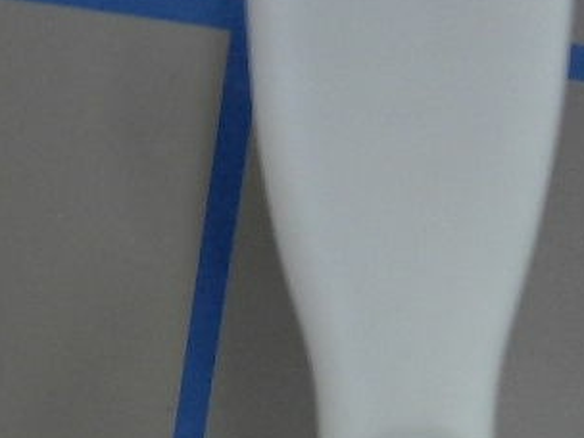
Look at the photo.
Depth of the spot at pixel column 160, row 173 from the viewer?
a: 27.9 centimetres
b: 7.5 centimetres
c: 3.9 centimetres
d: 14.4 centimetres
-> a
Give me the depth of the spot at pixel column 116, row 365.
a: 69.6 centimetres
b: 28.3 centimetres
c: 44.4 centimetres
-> b
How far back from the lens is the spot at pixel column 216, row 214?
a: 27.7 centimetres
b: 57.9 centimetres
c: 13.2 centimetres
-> a
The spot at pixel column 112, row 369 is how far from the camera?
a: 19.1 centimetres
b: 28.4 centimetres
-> b
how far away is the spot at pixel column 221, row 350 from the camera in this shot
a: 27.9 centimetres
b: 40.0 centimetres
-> a
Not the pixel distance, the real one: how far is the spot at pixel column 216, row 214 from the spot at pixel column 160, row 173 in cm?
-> 2.1 centimetres
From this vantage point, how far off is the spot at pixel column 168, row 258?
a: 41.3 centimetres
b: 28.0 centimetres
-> b
